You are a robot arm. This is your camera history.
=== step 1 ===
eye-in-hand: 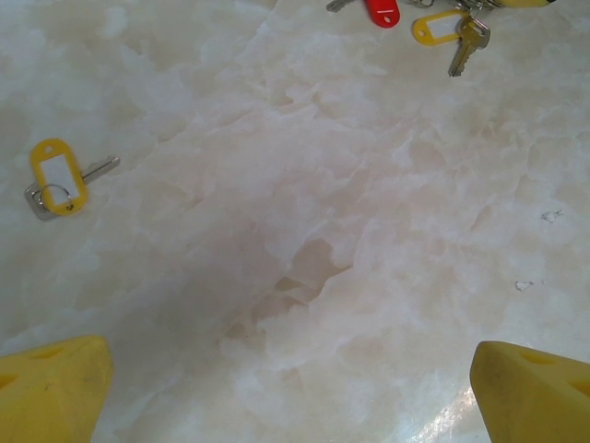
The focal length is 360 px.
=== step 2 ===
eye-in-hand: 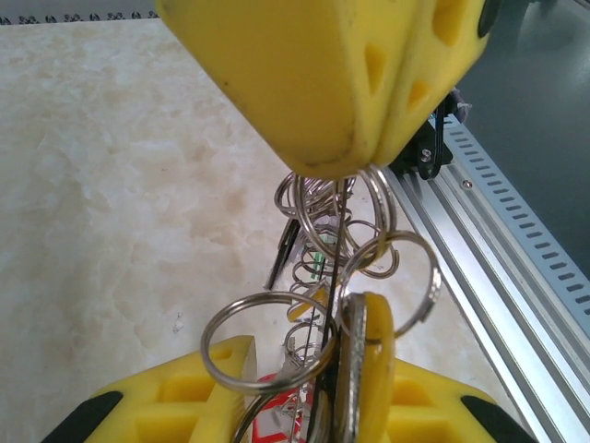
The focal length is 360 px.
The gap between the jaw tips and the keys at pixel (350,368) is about 0.029 metres.
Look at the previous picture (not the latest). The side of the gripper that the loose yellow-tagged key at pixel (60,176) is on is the left.
